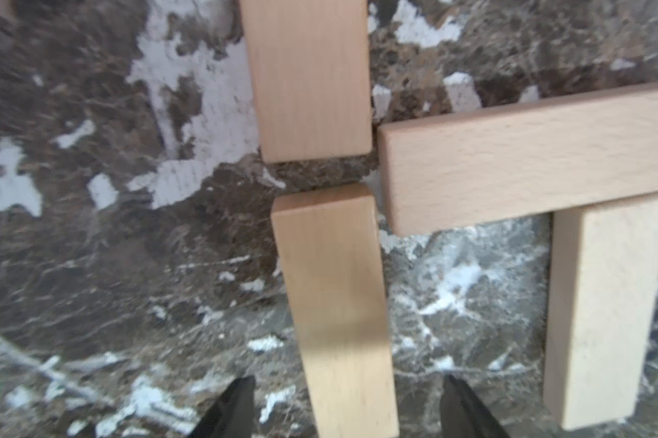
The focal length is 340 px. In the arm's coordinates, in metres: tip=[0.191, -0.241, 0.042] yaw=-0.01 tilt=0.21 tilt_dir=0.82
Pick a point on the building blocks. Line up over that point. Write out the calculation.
Building blocks: pixel (531, 159)
Spot straight below the gripper: (341, 358)
Offset right in the picture ~ 0.053 m
Offset up in the picture ~ 0.060 m
Picture right, in the arm's axes = (cos(yaw), sin(yaw)) = (cos(-0.01), sin(-0.01)) = (1.000, -0.010)
Picture up, in the arm's axes = (-sin(yaw), cos(yaw)) = (0.010, 1.000)
Move = offset right * picture right + offset up * picture up = 0.053 * (1.000, -0.010) + 0.060 * (0.010, 1.000) = (0.054, 0.059) m
New position = tip + move = (0.191, -0.241) + (0.054, 0.059) = (0.245, -0.182) m
Distance to move = sqrt(0.054**2 + 0.059**2) = 0.080 m
Lined up before the move (within 0.02 m)? 0.080 >= 0.02, so no
